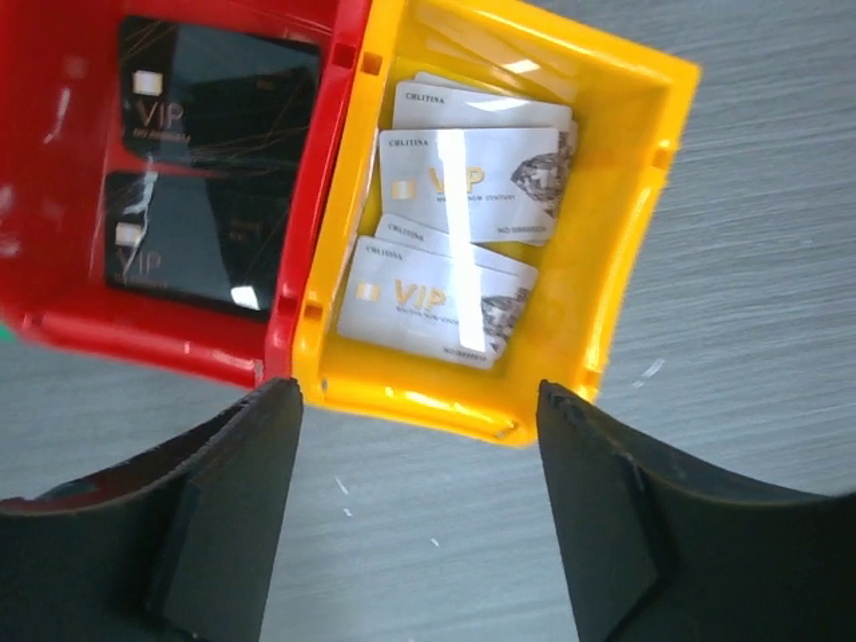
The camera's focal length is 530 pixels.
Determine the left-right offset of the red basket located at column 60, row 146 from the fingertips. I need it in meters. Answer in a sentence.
Measured left/right from the fingertips, the red basket located at column 60, row 146 sits 0.147 meters to the left.
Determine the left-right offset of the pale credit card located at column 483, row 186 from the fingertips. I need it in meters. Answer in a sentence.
Measured left/right from the fingertips, the pale credit card located at column 483, row 186 sits 0.031 meters to the right.
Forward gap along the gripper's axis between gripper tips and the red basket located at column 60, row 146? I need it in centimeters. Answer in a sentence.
To be level with the red basket located at column 60, row 146, the gripper must still advance 11.2 centimeters.
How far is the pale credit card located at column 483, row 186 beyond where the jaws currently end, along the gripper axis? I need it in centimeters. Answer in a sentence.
In the gripper's forward direction, the gap from the tips to the pale credit card located at column 483, row 186 measures 13.2 centimeters.
